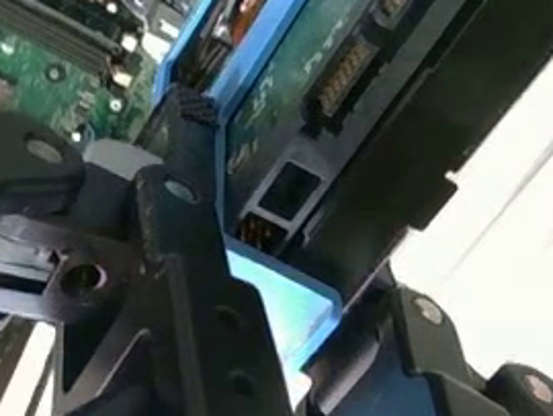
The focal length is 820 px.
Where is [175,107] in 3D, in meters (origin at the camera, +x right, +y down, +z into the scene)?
(-0.019, -0.019, 0.153)

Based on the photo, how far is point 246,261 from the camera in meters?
0.123

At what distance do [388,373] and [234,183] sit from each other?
0.041m

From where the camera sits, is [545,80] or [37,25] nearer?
[37,25]

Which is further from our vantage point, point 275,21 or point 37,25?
point 37,25

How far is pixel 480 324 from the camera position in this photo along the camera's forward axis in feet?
1.834

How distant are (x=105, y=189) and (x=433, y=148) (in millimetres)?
48

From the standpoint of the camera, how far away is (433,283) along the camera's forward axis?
21.32 inches

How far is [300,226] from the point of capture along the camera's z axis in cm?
13.0

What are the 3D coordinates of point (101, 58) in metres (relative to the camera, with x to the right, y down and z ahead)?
(-0.096, -0.082, 0.440)

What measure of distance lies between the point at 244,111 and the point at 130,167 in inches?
1.31

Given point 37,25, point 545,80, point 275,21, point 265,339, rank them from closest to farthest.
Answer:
point 265,339, point 275,21, point 37,25, point 545,80

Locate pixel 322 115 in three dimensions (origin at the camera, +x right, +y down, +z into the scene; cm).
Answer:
(0.7, -1.4, 12.4)

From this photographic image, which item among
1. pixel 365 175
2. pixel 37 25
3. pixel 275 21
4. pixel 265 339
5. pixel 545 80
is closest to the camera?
pixel 265 339

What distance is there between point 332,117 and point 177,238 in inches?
1.30

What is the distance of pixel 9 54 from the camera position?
0.447m

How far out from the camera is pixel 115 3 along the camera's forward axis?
0.423 metres

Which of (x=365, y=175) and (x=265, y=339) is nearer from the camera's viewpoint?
(x=265, y=339)

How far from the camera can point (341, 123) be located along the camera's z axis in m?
0.123

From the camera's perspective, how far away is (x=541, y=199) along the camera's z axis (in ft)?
1.679

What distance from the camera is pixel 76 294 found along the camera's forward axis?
11.0 centimetres

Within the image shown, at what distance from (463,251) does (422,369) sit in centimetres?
43.1

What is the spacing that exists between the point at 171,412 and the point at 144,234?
0.034 m
